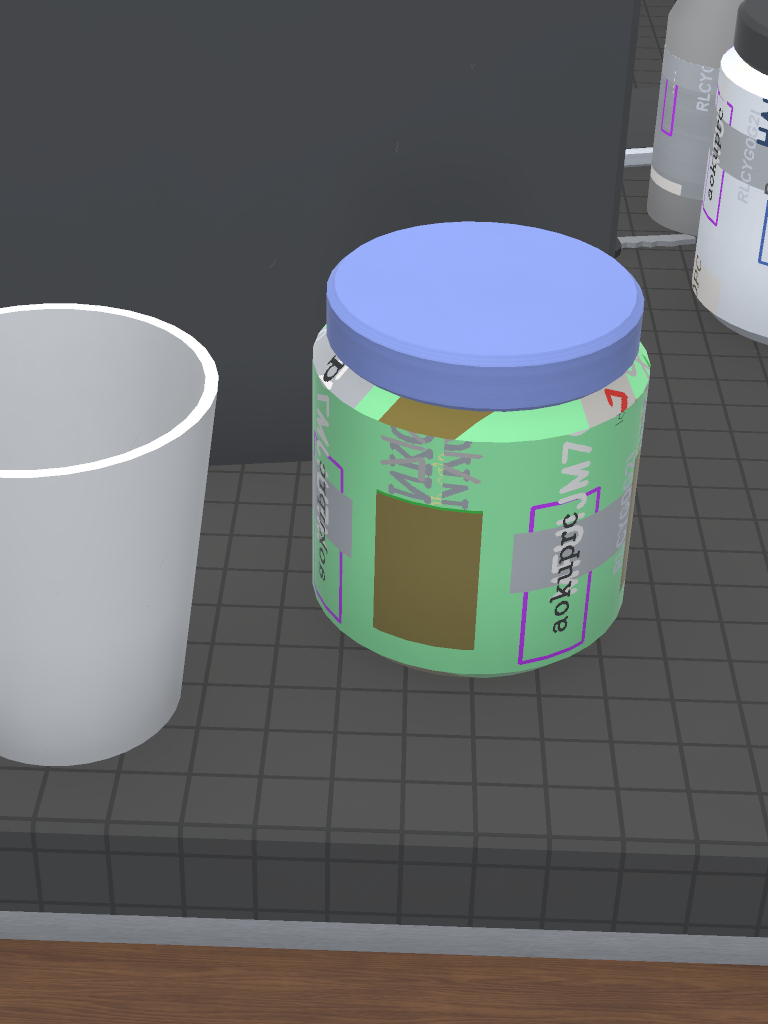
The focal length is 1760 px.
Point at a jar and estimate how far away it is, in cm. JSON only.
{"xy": [476, 446], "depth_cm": 40.9}
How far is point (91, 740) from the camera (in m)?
0.418
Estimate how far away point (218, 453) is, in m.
0.536
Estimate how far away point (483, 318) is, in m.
0.417
